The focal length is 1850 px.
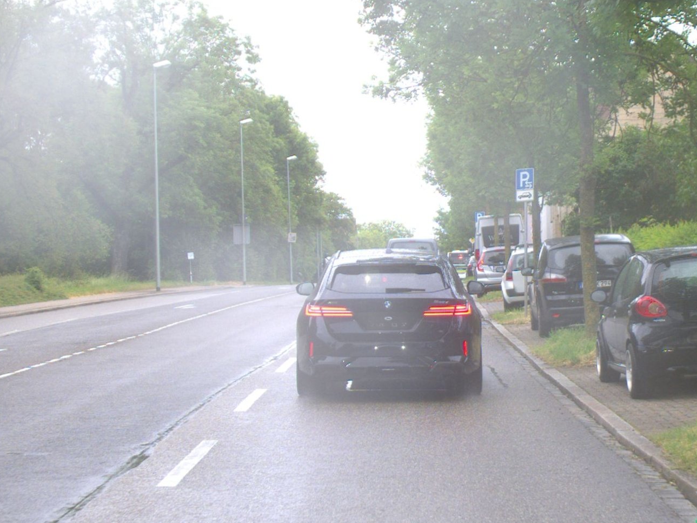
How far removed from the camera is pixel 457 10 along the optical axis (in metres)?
24.1

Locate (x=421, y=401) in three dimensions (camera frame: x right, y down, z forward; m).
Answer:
(0.70, 1.33, 17.81)

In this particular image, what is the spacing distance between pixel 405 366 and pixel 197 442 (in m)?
3.28

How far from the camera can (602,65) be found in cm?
2488

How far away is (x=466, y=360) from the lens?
17.7m

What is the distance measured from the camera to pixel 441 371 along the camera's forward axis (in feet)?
57.9

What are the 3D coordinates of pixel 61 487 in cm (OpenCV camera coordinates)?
(-188, 147, 1221)

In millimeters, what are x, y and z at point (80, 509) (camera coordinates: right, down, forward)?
(-1572, 1441, 10903)

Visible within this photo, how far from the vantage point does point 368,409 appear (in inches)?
697

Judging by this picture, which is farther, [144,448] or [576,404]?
[576,404]

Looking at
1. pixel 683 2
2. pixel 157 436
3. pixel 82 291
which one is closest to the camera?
pixel 683 2

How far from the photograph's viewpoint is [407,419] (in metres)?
17.6

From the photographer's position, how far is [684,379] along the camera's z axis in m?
17.9

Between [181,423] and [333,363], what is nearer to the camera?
[181,423]

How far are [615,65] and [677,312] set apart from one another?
7949mm

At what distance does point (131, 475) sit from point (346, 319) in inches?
211

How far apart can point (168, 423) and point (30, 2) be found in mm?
64678

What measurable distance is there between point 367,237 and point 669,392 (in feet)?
10.7

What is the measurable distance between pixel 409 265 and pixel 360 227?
0.58 metres

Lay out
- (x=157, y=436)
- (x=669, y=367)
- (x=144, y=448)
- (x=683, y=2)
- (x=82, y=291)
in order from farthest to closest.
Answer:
(x=82, y=291) → (x=669, y=367) → (x=157, y=436) → (x=144, y=448) → (x=683, y=2)

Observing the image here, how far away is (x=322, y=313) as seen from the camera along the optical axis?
58.5 ft

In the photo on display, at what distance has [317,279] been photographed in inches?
699
